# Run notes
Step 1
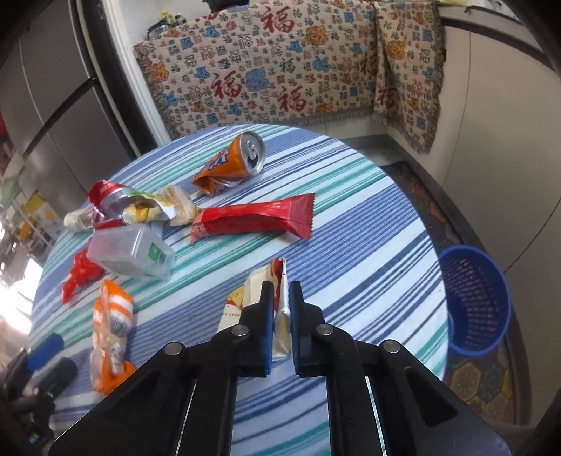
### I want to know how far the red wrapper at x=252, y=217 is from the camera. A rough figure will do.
183 mm

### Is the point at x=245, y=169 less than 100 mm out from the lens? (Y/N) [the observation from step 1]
N

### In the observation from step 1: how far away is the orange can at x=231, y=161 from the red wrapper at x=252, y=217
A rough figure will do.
76 mm

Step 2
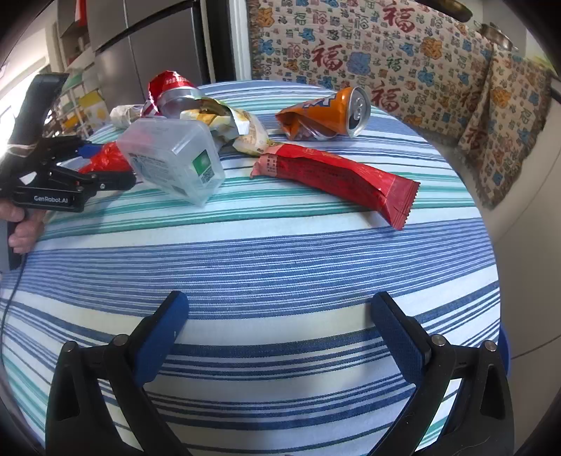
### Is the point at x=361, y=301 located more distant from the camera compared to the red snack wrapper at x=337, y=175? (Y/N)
N

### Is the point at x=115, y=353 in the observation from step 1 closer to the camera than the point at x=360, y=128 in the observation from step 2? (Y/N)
Y

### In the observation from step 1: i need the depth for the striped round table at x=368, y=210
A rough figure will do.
198 mm

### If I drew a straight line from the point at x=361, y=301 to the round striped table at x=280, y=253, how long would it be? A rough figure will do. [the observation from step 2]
52 mm

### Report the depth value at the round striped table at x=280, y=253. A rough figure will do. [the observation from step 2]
121 mm

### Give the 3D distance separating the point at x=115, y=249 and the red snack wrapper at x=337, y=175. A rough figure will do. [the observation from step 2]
161 mm

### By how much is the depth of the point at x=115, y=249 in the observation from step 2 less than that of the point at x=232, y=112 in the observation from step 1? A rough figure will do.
647 mm

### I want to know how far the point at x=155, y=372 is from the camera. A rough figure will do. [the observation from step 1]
50 mm

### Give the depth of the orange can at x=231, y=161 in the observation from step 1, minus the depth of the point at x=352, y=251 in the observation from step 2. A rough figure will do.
97 mm

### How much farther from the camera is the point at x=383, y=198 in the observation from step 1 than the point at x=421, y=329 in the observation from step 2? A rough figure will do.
141 mm

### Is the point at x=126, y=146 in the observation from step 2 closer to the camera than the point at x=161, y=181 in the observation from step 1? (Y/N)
Y

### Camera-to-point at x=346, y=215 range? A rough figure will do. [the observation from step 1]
199 mm

